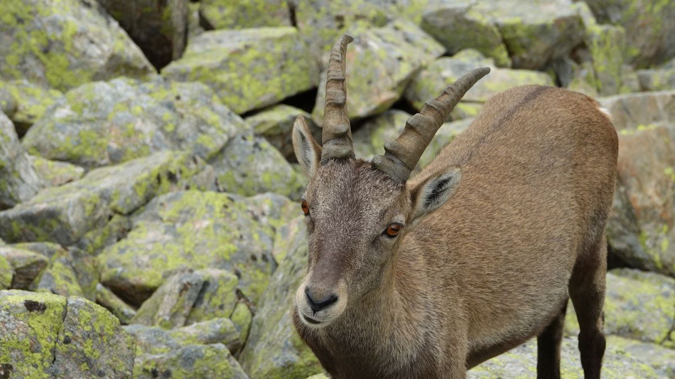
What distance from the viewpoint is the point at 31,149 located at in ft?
45.6

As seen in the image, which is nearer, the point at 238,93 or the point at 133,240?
the point at 133,240

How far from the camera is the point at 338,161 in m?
6.22

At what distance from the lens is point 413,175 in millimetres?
8641

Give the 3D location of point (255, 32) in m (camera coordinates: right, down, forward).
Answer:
(-2.23, -4.25, 20.20)

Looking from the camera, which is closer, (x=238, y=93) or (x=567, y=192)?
(x=567, y=192)

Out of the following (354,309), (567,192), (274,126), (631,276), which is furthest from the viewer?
(274,126)

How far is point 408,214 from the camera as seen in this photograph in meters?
6.35

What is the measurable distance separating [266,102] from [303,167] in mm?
12391

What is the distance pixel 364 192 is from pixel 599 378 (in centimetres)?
421

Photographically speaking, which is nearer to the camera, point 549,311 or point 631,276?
point 549,311

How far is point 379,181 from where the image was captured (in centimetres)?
609

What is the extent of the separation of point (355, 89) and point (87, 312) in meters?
12.2

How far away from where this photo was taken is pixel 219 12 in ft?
70.0

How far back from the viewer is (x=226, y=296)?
10.7 meters

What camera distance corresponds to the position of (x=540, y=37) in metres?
22.5

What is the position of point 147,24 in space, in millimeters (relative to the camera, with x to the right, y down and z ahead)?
(-4771, -4137, 18719)

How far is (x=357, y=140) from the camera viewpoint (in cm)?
1878

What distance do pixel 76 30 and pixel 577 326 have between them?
12.2m

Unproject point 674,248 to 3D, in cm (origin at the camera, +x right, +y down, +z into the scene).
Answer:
(657, 116, 1459)

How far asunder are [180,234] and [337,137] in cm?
649

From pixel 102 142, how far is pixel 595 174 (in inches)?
375

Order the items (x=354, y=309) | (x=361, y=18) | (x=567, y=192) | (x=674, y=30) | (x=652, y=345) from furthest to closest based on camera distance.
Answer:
(x=674, y=30) > (x=361, y=18) > (x=652, y=345) > (x=567, y=192) > (x=354, y=309)
